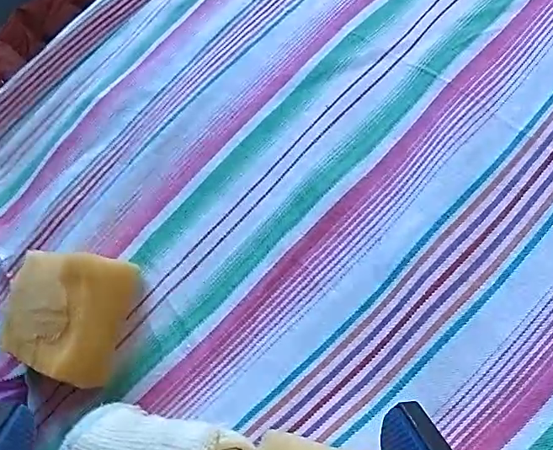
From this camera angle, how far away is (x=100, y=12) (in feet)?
1.209

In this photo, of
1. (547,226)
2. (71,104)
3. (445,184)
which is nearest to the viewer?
(547,226)

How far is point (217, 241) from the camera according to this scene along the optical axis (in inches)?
8.97

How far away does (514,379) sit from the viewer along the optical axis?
15.0cm

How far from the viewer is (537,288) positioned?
16.0cm

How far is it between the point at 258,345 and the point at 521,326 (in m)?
0.098

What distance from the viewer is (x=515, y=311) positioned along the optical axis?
0.524 feet

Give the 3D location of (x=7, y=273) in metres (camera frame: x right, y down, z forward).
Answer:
(-0.162, 0.028, 0.284)

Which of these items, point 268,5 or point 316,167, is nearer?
point 316,167

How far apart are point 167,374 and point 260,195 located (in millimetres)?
87

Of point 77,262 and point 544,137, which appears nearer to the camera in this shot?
point 544,137

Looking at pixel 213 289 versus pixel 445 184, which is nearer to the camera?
pixel 445 184

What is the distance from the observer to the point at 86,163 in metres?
0.295

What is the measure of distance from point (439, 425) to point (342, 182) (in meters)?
0.104

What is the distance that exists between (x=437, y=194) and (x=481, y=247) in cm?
2.7

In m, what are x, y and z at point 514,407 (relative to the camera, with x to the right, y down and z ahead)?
(0.078, 0.056, 0.146)

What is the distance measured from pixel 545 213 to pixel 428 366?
0.069 m

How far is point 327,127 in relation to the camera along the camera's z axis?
0.751ft

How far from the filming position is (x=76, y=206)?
0.282 metres

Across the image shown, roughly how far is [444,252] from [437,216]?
0.56 inches

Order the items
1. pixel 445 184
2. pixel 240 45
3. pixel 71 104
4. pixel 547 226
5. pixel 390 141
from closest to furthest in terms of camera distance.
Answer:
pixel 547 226, pixel 445 184, pixel 390 141, pixel 240 45, pixel 71 104

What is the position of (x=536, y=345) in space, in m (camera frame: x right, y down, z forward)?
(0.086, 0.037, 0.151)

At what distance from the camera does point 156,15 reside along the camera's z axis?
33.8cm
